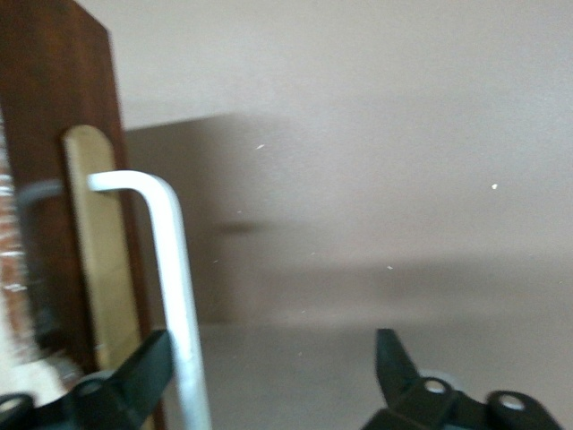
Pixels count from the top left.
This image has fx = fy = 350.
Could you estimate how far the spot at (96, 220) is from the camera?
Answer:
Its depth is about 0.152 metres.
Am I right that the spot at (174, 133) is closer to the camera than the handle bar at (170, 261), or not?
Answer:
No
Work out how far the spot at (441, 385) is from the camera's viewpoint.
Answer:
About 0.103 metres.
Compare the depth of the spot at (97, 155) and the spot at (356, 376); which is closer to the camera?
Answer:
The spot at (97, 155).
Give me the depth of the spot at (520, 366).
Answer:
Approximately 0.276 metres.
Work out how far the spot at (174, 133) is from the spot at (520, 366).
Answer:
Somewhere around 0.340 metres.
